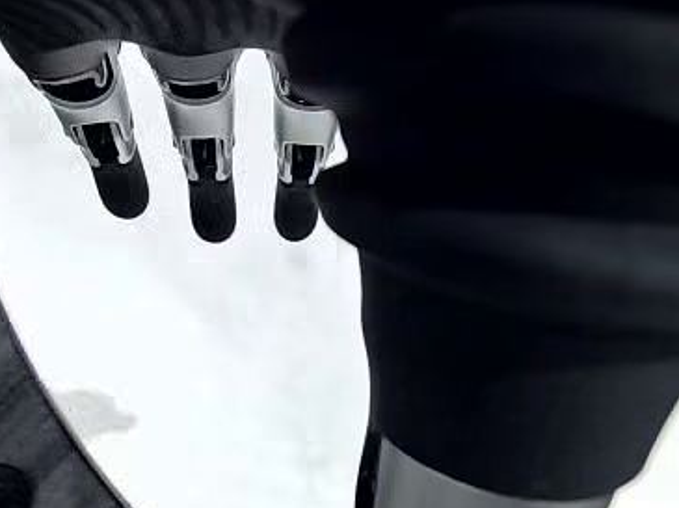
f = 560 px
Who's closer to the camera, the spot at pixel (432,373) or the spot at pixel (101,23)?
Should be the spot at pixel (432,373).
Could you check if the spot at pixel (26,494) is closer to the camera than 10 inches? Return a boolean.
false
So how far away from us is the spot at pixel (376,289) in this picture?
About 2.6 inches from the camera.
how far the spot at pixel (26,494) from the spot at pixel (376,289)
approx 26.1 inches
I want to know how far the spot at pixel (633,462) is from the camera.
Its depth is about 2.7 inches.
